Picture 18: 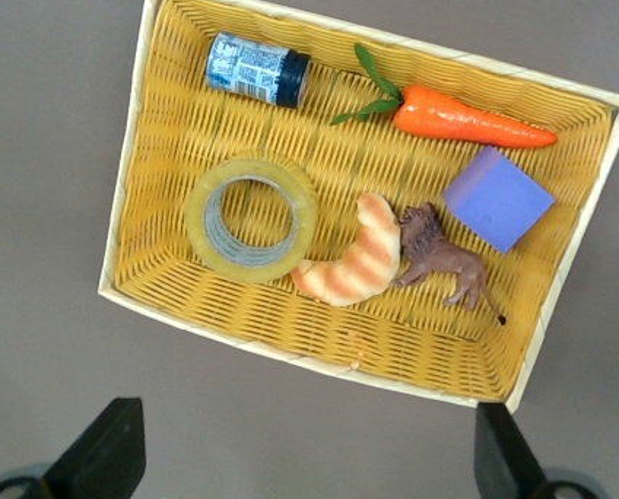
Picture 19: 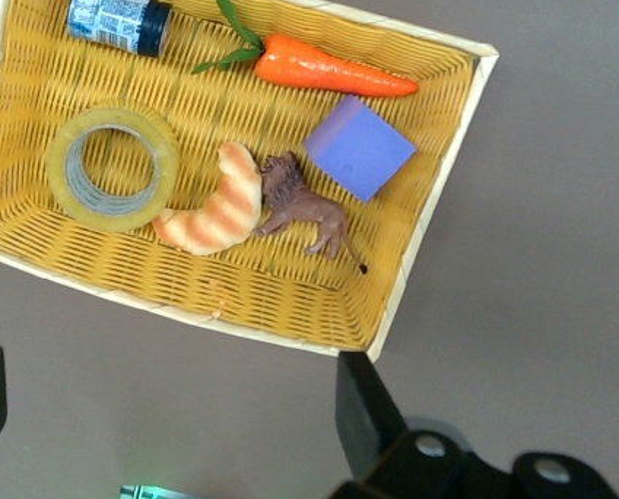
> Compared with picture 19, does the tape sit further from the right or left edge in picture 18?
Left.
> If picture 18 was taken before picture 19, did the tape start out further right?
Yes.
